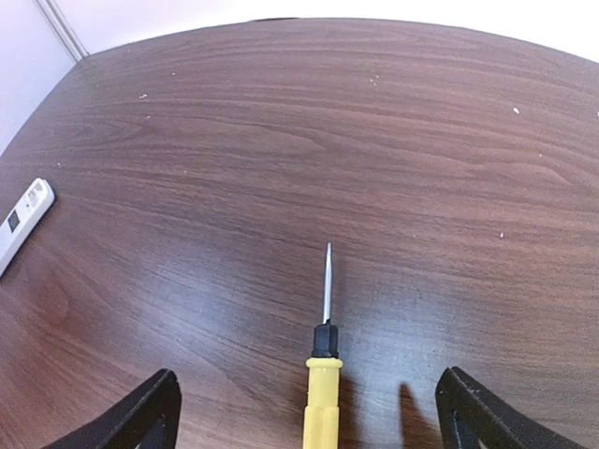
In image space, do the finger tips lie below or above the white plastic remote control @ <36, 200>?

Below.

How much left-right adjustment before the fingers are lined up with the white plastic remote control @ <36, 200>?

Left by 301mm.

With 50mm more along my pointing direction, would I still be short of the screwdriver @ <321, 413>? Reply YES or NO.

NO.

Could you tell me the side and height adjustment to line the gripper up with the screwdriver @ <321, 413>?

Right by 7mm and down by 50mm.

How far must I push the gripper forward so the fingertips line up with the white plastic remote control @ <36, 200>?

Approximately 189mm.

